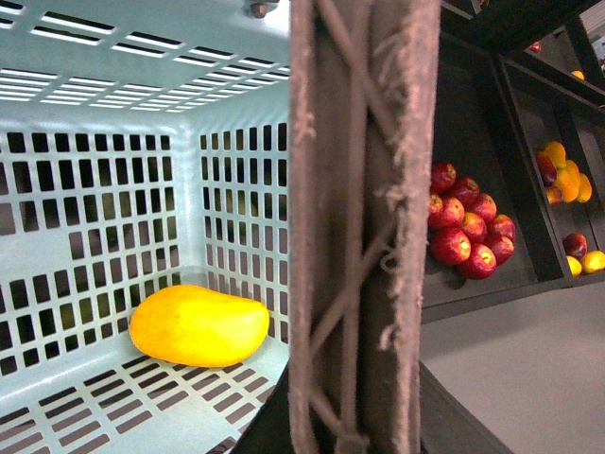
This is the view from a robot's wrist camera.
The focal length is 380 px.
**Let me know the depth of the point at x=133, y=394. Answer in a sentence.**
The depth is 27.1 cm.

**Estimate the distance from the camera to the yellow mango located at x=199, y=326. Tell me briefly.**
Approximately 29.0 cm.

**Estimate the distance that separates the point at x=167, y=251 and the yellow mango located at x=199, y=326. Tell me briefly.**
8.6 cm or so.

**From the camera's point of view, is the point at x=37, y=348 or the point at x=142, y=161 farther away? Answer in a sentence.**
The point at x=142, y=161 is farther.

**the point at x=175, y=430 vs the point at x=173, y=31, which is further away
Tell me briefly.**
The point at x=175, y=430, by depth.

